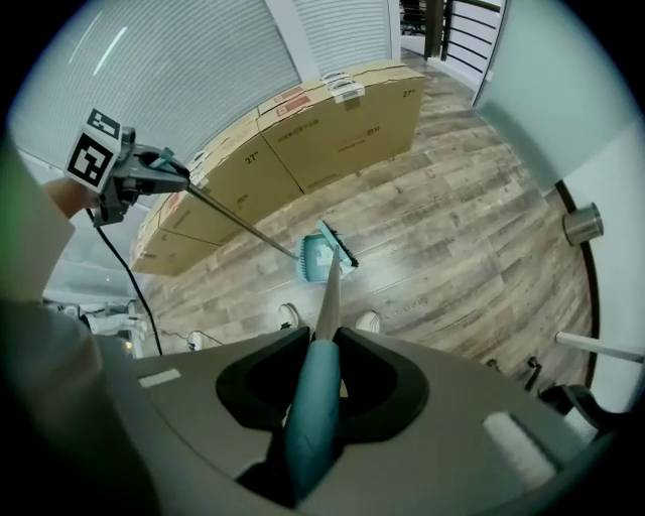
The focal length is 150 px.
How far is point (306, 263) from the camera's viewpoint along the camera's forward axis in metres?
0.74

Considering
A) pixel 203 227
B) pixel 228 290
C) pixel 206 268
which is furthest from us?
pixel 206 268

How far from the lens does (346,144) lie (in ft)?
1.95

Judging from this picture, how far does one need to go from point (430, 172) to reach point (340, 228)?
60.9cm

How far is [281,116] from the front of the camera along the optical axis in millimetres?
406

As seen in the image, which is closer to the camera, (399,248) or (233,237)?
(399,248)

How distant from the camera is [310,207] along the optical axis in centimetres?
83.0

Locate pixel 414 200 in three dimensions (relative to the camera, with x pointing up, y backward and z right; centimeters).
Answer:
(28.1, -68.8, 45.5)

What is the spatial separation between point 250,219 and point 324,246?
484 mm

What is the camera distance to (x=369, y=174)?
0.78 meters

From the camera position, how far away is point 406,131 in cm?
58.6

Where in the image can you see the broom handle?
[313,403]

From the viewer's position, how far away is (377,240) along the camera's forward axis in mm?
706

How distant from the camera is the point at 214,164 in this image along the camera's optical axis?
0.46 metres

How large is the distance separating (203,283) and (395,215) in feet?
4.55

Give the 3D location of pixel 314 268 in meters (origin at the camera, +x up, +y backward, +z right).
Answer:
(-0.068, -0.748, -0.054)

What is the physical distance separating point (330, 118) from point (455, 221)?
735 mm

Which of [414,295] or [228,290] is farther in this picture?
[228,290]
